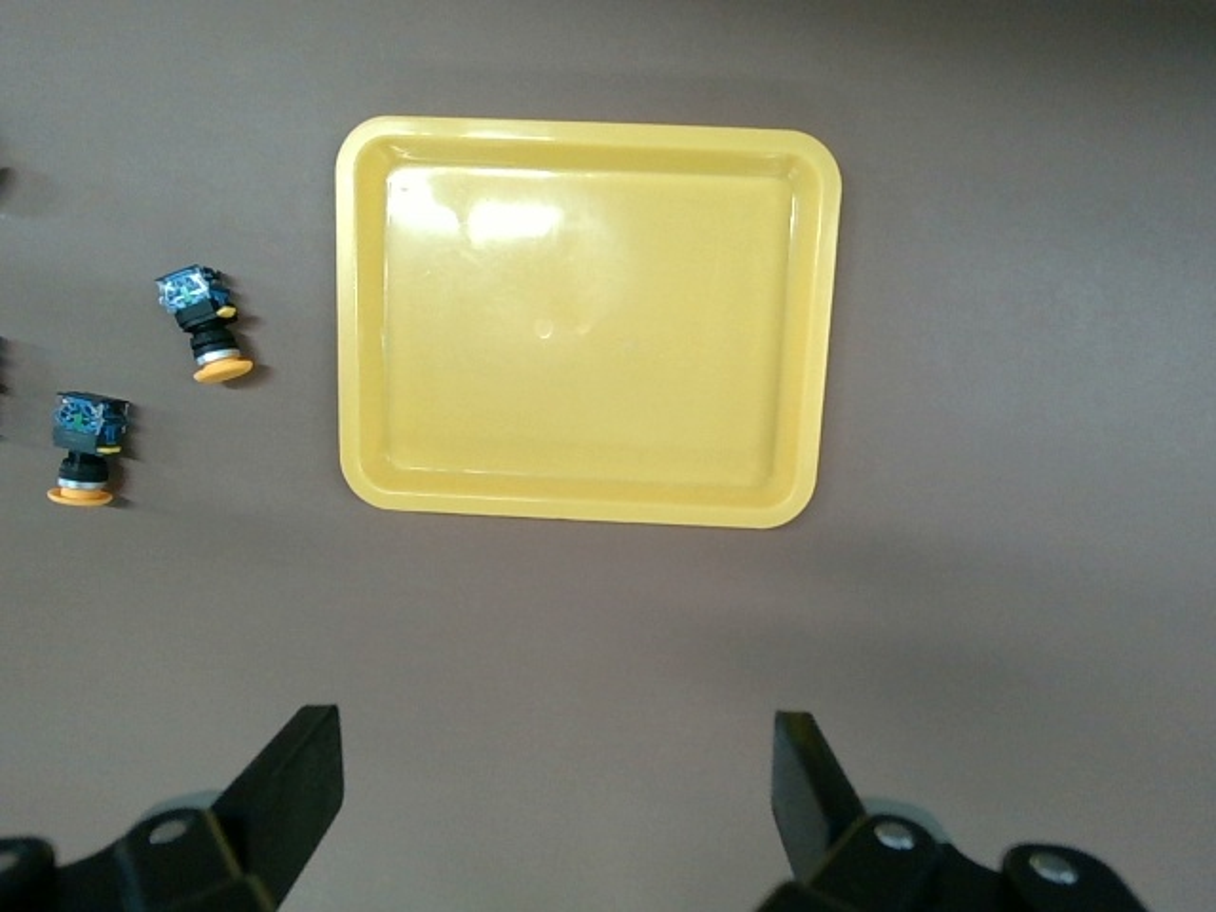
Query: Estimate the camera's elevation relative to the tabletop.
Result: Around 53.3cm.
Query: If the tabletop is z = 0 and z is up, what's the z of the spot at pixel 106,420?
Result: Around 2.0cm.
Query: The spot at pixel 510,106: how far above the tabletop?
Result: Around 0.0cm.
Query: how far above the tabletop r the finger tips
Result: Around 38.1cm.
